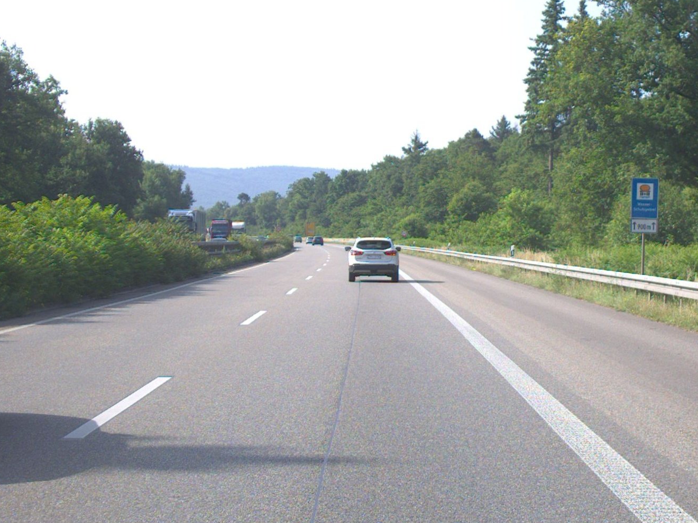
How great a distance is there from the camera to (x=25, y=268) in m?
35.1

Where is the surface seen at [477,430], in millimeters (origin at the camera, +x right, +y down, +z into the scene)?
(1026, 1335, 14393)

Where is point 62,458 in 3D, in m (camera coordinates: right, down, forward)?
(-1.94, 1.33, 12.37)

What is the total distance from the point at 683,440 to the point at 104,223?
36.8 meters

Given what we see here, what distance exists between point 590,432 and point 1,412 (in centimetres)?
510

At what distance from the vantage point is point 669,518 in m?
9.84

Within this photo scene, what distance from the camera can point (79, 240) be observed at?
140 ft

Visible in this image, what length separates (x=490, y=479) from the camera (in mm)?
11402

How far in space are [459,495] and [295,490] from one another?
39.0 inches

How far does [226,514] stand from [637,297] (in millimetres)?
30517

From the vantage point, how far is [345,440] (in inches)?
531

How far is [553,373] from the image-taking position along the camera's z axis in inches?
802

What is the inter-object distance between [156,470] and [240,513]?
76.5 inches

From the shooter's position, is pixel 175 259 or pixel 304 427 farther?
pixel 175 259

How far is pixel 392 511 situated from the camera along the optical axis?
1006 centimetres

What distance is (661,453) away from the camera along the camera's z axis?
42.0ft

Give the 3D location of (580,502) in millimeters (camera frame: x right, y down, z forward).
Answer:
(1324, 1374, 10340)

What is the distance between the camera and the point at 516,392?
57.8 feet

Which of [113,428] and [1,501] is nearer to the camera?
[1,501]

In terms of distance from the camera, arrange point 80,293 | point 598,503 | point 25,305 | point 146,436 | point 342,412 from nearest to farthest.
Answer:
point 598,503 → point 146,436 → point 342,412 → point 25,305 → point 80,293

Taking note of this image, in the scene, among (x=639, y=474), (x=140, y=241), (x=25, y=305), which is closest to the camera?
(x=639, y=474)

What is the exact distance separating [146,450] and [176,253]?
1849 inches

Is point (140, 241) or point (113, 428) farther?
point (140, 241)
